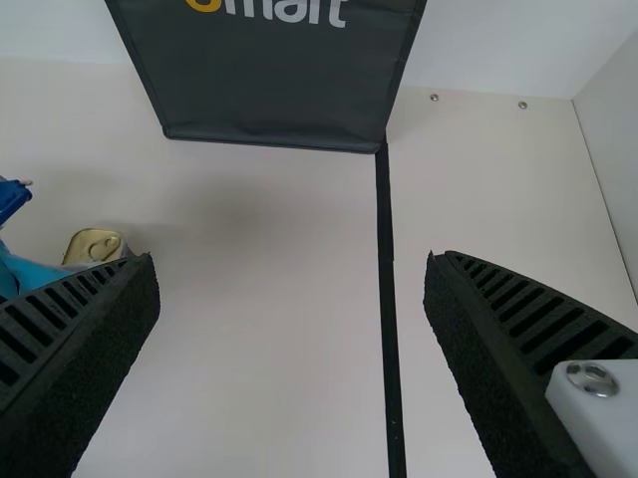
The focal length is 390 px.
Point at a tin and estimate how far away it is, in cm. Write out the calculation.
Location: (95, 246)
Edges: (68, 247), (125, 245)
Size in pixels = √((125 - 68)² + (247 - 245)²) = 57 px
True size ≈ 5.8 cm
Distance from the camera = focal length × true size / size in pixels = 390 × 5.8 / 57 = 39.7 cm
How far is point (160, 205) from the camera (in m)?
0.486
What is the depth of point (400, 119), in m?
0.573
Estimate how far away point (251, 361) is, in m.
0.415
